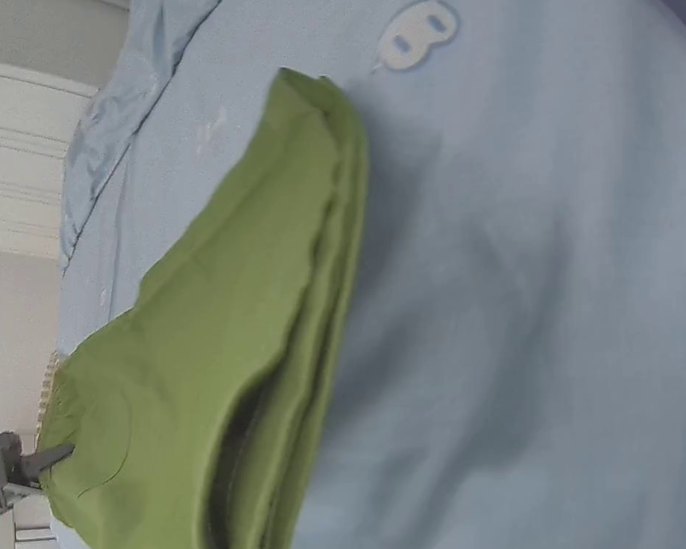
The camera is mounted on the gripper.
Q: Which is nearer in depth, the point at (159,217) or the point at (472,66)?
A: point at (472,66)
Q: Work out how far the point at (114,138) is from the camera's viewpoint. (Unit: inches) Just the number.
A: 25
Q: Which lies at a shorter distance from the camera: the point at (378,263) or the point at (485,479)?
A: point at (485,479)
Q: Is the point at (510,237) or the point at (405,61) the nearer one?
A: point at (510,237)
